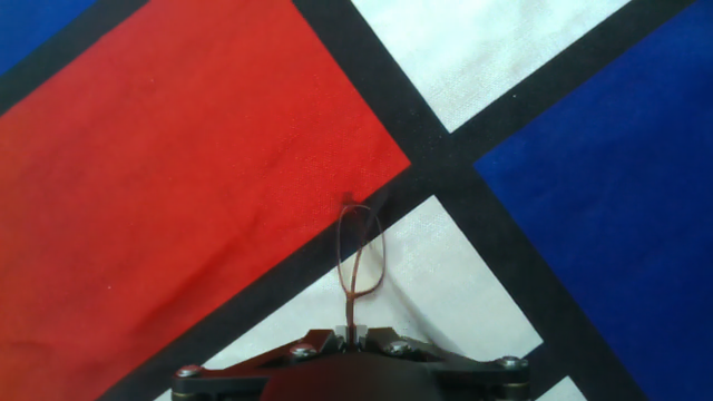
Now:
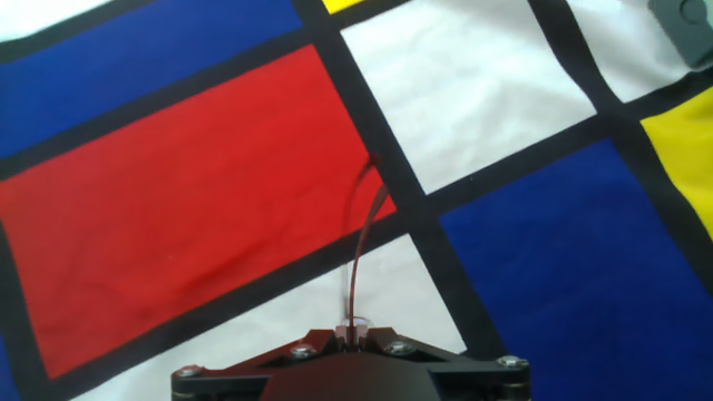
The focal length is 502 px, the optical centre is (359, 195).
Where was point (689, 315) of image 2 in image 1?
out of view
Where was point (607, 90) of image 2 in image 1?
out of view
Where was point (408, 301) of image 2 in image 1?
[450, 291]
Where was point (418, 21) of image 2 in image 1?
out of view
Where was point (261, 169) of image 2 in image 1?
[205, 140]
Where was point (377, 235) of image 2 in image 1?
[388, 206]
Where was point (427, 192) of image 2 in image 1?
[451, 128]
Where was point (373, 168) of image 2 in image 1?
[366, 108]
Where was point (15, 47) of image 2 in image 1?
out of view
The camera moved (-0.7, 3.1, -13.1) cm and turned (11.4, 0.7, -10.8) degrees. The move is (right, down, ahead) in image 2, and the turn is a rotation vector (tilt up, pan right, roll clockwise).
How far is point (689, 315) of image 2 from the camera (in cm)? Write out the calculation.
Same point in image 1: out of view, so can't triangulate
Estimated depth ≈ 38.0 cm
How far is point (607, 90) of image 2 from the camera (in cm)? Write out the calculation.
Same point in image 1: out of view, so can't triangulate
Estimated depth ≈ 42.9 cm
